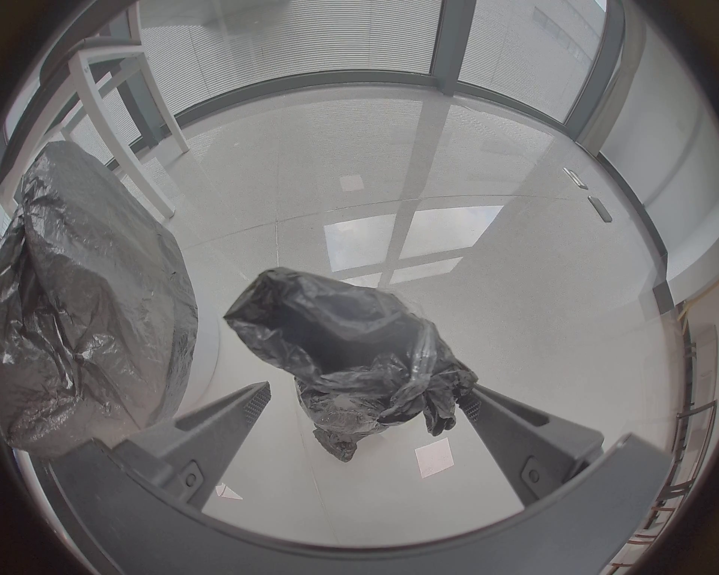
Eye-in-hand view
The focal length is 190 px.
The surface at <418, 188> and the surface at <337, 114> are 43 cm apart.
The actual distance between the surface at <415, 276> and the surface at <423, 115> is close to 64 cm.
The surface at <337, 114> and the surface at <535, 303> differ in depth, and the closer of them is the surface at <535, 303>.
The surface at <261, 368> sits 20 cm from the camera.
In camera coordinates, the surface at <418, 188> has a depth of 33 cm.
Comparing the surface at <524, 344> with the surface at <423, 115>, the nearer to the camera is the surface at <524, 344>.
